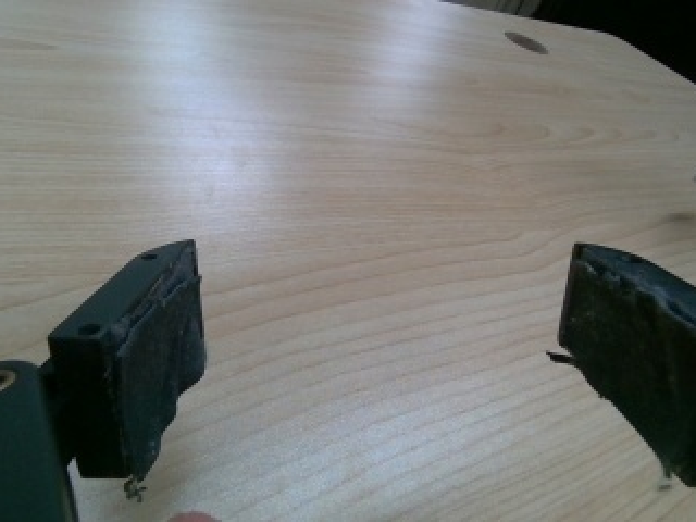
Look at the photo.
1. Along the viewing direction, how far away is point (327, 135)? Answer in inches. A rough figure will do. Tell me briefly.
The depth of point (327, 135) is 9 inches.
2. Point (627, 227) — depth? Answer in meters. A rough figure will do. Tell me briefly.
In this image, the depth of point (627, 227) is roughly 0.26 meters.
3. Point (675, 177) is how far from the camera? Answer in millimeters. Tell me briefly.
Measured from the camera, point (675, 177) is 338 millimeters away.
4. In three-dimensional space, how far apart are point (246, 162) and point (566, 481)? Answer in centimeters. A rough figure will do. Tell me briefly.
The segment joining point (246, 162) and point (566, 481) has a length of 16 centimeters.
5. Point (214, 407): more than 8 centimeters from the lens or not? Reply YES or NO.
YES
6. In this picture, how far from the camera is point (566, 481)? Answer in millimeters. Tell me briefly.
Looking through the camera, point (566, 481) is about 136 millimeters away.
